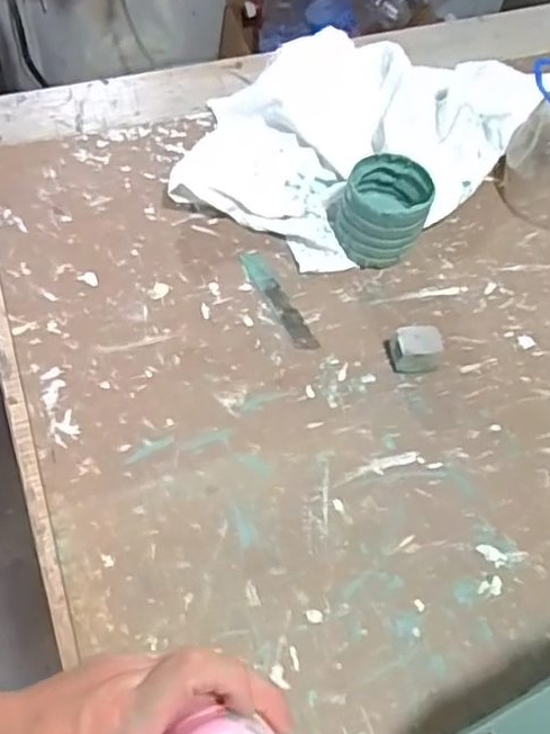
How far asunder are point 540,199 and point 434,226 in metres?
0.11

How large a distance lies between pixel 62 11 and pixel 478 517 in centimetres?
143.9

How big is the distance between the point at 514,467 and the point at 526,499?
2.2 cm

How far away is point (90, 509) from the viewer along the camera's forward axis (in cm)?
43.0

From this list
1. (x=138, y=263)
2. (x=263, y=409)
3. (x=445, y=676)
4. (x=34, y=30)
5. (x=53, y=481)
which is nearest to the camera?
(x=445, y=676)

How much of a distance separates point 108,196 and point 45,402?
7.93 inches

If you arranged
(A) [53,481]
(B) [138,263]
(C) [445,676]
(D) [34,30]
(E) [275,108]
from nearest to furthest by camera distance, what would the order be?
(C) [445,676] → (A) [53,481] → (B) [138,263] → (E) [275,108] → (D) [34,30]

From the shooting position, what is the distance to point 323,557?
1.391ft

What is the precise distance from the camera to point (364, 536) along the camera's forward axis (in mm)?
434

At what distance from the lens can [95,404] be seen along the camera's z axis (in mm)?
470

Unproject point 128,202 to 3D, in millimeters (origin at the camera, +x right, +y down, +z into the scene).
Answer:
(-122, -137, 578)

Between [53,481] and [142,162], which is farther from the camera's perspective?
[142,162]

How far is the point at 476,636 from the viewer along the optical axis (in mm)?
406

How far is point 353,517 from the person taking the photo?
1.443 ft

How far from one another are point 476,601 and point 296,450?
14.0cm

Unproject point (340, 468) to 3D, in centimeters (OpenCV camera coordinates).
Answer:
(4.2, 6.6, 45.8)

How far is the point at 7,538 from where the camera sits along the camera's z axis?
51.47 inches

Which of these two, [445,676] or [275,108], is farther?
[275,108]

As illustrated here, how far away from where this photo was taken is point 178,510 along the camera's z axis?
1.423ft

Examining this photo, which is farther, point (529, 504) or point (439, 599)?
point (529, 504)

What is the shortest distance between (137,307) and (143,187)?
0.13 meters

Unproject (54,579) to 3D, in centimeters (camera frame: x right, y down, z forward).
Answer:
(-12.9, 12.4, 40.8)

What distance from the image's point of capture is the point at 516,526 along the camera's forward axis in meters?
0.45
